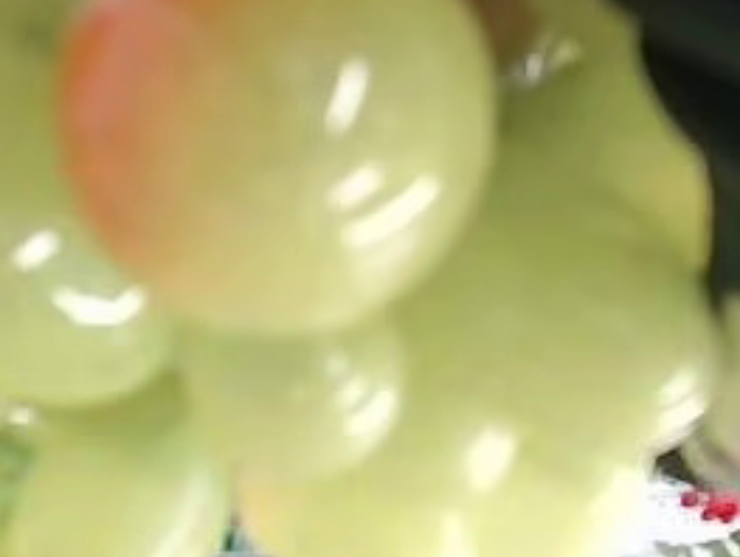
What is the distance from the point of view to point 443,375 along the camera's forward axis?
0.260 feet

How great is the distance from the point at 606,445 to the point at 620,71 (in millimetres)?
33

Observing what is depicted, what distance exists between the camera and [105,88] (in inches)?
2.40

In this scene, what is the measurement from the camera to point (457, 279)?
0.076m

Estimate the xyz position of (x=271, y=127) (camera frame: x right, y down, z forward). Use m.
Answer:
(-0.006, -0.009, 0.056)

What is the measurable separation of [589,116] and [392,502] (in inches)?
1.64

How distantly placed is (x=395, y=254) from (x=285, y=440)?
0.021m

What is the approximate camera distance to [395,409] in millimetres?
77

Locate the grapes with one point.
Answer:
(49, 361)

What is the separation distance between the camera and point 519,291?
74 mm

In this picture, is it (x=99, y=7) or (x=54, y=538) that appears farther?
(x=54, y=538)

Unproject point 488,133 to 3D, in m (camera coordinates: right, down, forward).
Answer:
(0.009, -0.010, 0.065)

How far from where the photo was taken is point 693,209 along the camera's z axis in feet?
0.251

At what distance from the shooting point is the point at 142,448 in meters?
0.086

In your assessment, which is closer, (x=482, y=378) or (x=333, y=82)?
(x=333, y=82)

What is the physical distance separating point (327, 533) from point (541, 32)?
0.054m

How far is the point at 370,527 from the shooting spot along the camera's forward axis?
0.088 meters
